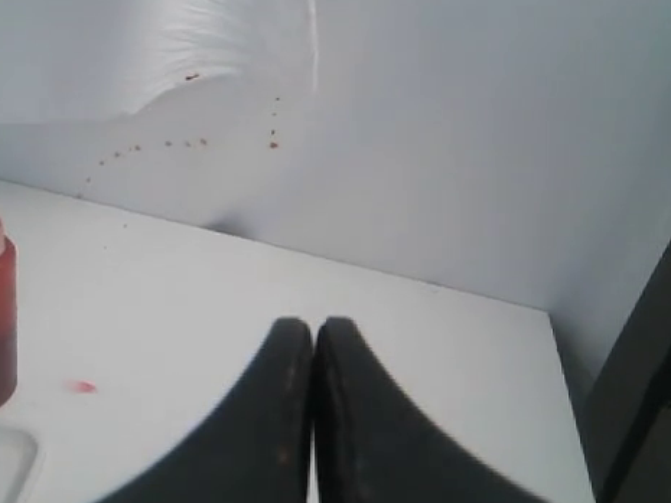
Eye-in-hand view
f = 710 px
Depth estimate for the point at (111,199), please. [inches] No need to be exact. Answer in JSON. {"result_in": 34}
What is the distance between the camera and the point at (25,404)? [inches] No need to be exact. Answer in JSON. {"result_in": 24}
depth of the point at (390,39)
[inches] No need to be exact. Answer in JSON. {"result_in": 28}
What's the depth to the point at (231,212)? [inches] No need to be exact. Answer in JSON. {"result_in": 34}
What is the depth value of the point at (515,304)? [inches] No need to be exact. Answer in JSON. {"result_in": 35}
